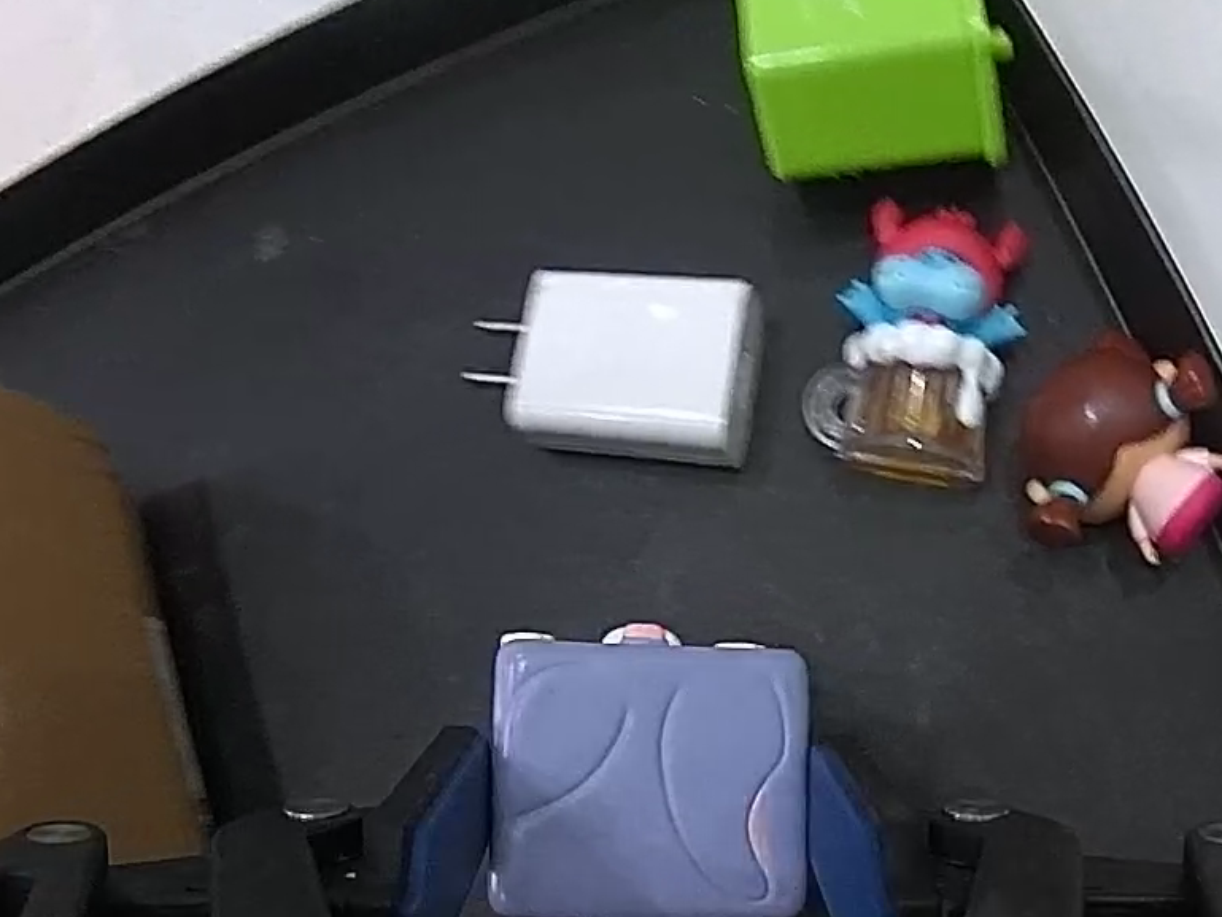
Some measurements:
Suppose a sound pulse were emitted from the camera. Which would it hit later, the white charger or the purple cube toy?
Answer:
the white charger
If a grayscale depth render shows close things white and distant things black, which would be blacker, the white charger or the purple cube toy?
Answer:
the white charger
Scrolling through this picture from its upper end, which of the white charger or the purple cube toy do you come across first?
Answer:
the white charger
